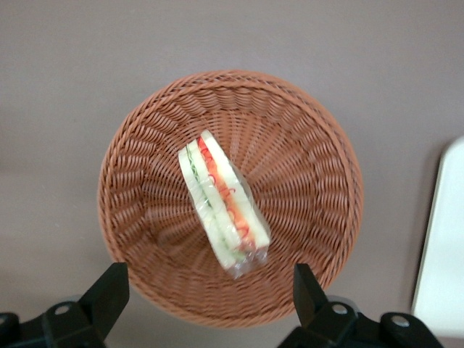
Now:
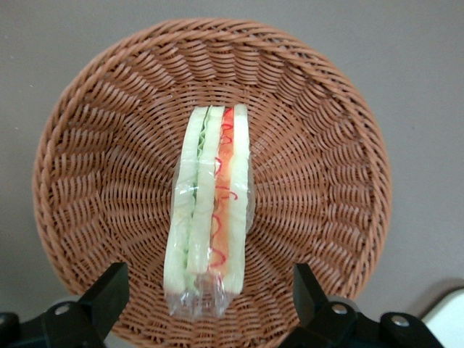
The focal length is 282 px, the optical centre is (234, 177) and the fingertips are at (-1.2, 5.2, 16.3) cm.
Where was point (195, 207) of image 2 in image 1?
[213, 211]
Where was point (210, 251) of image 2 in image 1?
[237, 230]
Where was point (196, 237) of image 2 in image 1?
[224, 227]
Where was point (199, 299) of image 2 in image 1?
[246, 260]
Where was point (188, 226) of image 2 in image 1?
[215, 224]
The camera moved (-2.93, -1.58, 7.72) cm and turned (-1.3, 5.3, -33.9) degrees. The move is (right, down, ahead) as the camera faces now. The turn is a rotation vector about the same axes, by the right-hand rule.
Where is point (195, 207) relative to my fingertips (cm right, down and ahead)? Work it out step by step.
Match in image 1: (213, 211)
Lens distortion: small
Without the rotation = (213, 211) rotated by (1.3, -5.3, 33.9) degrees = (174, 180)
Parallax in y = 180 - 207 = -27 px
Pixels from centre = 180 - 177 = 3 px
Depth = (focal length * move down - pixels from centre * move ahead) / parallax = (282 * (-1.58) - 3 * 7.72) / (-27) = (-445.56 - 23.16) / (-27) = -468.72 / (-27) = 17.4 cm
Right of the camera = (x - centre x) * depth / focal length = (195 - 234) * 17.4 / 282 = -2.4 cm
Down from the camera = (y - centre y) * depth / focal length = (207 - 177) * 17.4 / 282 = 1.9 cm
Offset = (right, down, depth) - fingertips = (-2.4, 1.9, 17.4) - (-1.2, 5.2, 16.3) = (-1.2, -3.3, 1.1) cm
If I closed now, would that point be between the fingertips? no
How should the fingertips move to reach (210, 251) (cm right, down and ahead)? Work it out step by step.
Match in image 1: (237, 230)
Lens distortion: small
Without the rotation = (237, 230) rotated by (1.3, -5.3, 33.9) degrees = (184, 209)
Parallax in y = 209 - 251 = -42 px
Pixels from centre = 209 - 177 = 32 px
Depth = (focal length * move down - pixels from centre * move ahead) / parallax = (282 * (-1.58) - 32 * 7.72) / (-42) = (-445.56 - 247.04) / (-42) = -692.6 / (-42) = 16.5 cm
Right of the camera = (x - centre x) * depth / focal length = (210 - 234) * 16.5 / 282 = -1.4 cm
Down from the camera = (y - centre y) * depth / focal length = (251 - 177) * 16.5 / 282 = 4.3 cm
Offset = (right, down, depth) - fingertips = (-1.4, 4.3, 16.5) - (-1.2, 5.2, 16.3) = (-0.2, -0.9, 0.2) cm
If I closed now, would that point be between the fingertips? yes
